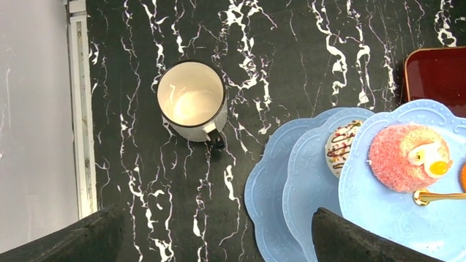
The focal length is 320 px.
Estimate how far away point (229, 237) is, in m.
0.46
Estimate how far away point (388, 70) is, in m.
0.48
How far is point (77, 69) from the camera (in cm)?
52.5
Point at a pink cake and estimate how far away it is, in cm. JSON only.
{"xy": [409, 162], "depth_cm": 23.3}
